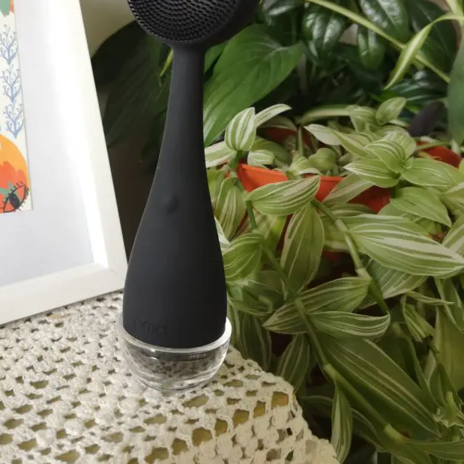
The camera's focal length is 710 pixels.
Does the variegated striped leaf at column 381, row 382 measure less than 0.3 in from side to side? Write 1 for yes and 0 for no. Answer: 0
If I drew a straight line from the black facial cleansing brush at column 190, row 18 to the brush handle at column 178, row 232, how long would it be? Answer: 3.1 in
Guess the length of the brush handle. Answer: 4.4 in
How far is the variegated striped leaf at column 381, row 382 from me, looking through this camera? Answer: 12.8 in
